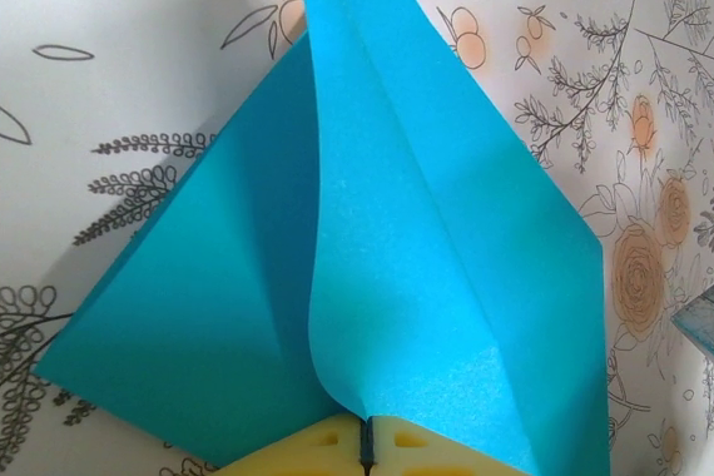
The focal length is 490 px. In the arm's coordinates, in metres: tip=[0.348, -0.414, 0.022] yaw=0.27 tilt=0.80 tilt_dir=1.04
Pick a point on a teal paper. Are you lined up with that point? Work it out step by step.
Teal paper: at (450, 266)
Spot straight below the gripper: (353, 435)
Offset right in the image ≈ 0.016 m
Offset up in the image ≈ 0.034 m
Image right, in the arm's axes = (cos(yaw), sin(yaw)) = (cos(0.27), sin(0.27)) = (0.964, 0.267)
Image up, in the arm's axes = (-sin(yaw), cos(yaw)) = (-0.267, 0.964)
Move = offset right · image right + offset up · image up = 0.016 · (0.964, 0.267) + 0.034 · (-0.267, 0.964) = (0.006, 0.037) m
Goal = tip + move = (0.348, -0.414) + (0.006, 0.037) = (0.354, -0.377) m
Distance to move = √(0.006² + 0.037²) = 0.037 m
Lined up (within 0.02 m)? 0.037 ≥ 0.02, so no
